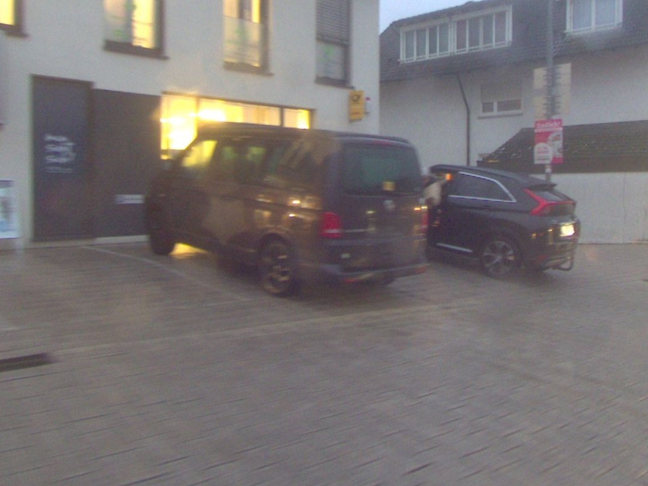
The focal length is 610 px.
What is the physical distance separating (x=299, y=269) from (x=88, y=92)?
606 cm

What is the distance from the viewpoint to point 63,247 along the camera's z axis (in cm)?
1032

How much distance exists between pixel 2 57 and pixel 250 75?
5126 mm

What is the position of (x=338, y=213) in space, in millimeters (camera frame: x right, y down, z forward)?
(156, -321, 6693)

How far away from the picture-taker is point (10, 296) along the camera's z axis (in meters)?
6.37

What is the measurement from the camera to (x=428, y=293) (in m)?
8.03

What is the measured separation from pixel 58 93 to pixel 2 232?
101 inches

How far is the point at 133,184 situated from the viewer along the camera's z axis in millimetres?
11170

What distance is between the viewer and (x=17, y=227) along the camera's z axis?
997cm

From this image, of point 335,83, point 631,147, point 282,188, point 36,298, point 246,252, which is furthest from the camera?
point 631,147

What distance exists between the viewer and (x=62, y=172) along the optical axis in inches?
415

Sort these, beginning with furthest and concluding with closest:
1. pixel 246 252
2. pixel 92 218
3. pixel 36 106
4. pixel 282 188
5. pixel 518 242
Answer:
pixel 92 218, pixel 36 106, pixel 518 242, pixel 246 252, pixel 282 188

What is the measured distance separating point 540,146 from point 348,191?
696cm

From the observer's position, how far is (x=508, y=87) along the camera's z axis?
24193 mm

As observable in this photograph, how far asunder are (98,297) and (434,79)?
22414 mm

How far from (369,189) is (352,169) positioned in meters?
0.48

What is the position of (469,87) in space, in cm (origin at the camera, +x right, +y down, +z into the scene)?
(613, -631, 2529)

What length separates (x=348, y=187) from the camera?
6793 millimetres

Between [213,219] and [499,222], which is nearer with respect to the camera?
[213,219]

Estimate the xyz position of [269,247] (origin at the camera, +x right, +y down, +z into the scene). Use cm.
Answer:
(-67, 4, 746)

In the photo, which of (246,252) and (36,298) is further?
(246,252)

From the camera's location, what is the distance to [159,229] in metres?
9.53
